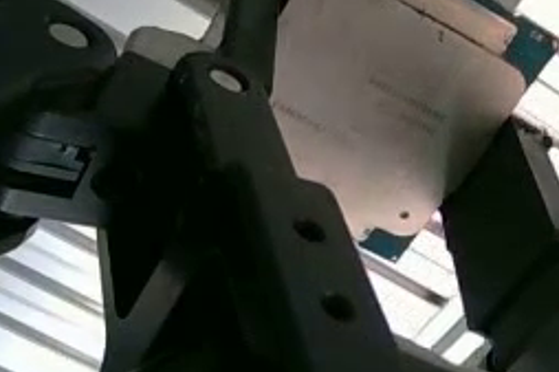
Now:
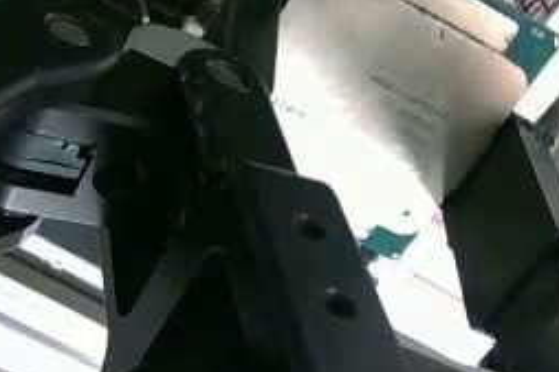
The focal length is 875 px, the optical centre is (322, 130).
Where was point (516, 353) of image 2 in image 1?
on the gripper
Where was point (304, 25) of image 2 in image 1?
moved
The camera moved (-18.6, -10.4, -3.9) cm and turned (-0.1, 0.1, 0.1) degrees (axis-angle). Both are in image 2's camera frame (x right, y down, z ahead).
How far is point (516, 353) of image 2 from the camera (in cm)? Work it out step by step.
Match in image 1: it moves with the camera, so can't triangulate
Depth by eye ≈ 12.0 cm
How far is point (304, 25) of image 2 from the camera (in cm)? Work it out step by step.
Match in image 1: it moved, so can't triangulate
Depth by eye ≈ 14.3 cm
